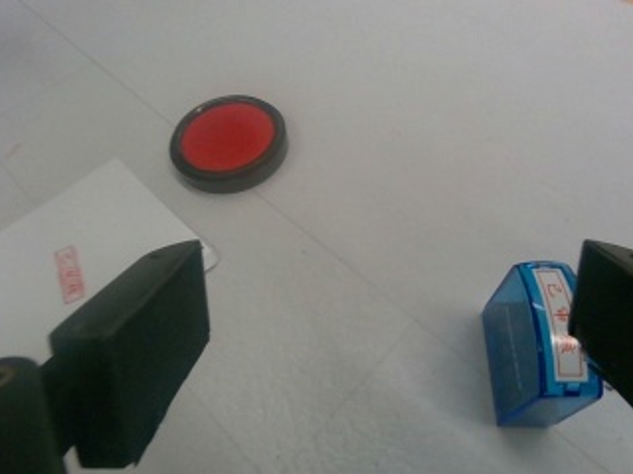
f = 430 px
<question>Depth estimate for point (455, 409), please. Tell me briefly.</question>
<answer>The camera sees point (455, 409) at a depth of 0.174 meters.</answer>
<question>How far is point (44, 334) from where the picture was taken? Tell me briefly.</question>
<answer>The range from the camera to point (44, 334) is 0.218 meters.</answer>
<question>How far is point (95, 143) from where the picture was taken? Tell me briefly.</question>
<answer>Point (95, 143) is at a depth of 0.287 meters.</answer>
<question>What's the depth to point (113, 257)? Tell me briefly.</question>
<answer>The camera is separated from point (113, 257) by 0.237 meters.</answer>
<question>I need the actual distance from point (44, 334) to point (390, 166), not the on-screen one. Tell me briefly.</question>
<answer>The estimated distance from point (390, 166) to point (44, 334) is 0.197 meters.</answer>
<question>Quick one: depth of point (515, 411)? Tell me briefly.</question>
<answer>The distance from the camera to point (515, 411) is 0.151 meters.</answer>
